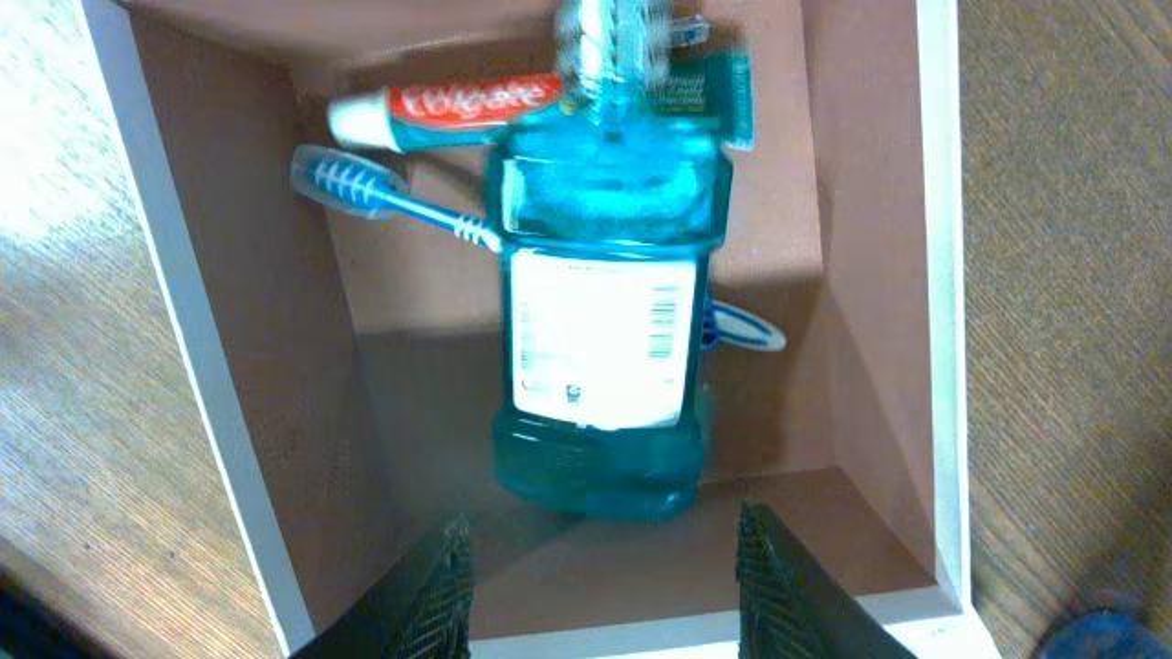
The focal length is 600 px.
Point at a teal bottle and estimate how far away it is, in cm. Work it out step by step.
Position in the image: (608, 183)
Edges: (502, 247), (707, 265)
Size in pixels = √((707 - 502)² + (265 - 247)²) = 206 px
Physical size ≈ 6.1 cm
Depth = focal length × physical size / size in pixels = 600 × 6.1 / 206 = 17.8 cm
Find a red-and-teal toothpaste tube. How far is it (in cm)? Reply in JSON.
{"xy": [422, 118], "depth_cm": 19.3}
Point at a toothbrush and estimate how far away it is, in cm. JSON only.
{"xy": [336, 176], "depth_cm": 20.9}
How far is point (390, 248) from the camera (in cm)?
23.3
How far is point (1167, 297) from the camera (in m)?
0.225
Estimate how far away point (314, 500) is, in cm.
19.1
